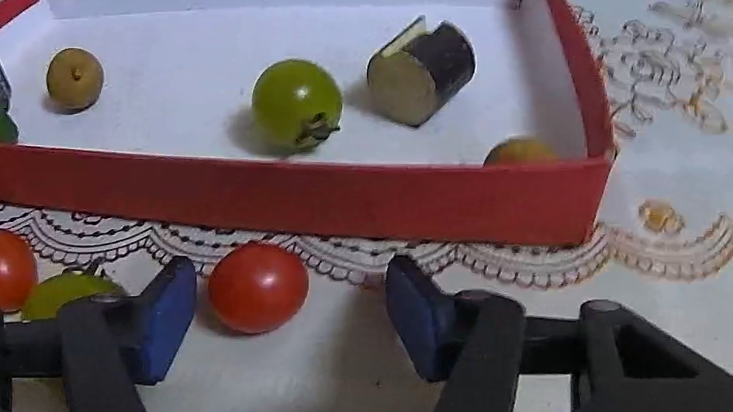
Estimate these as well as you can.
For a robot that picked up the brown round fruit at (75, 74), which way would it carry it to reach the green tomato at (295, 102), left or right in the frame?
right
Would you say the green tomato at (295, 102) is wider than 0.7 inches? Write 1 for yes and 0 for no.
1
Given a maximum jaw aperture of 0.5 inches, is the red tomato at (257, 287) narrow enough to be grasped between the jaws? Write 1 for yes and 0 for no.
0
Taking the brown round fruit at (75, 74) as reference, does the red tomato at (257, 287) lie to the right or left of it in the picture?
right
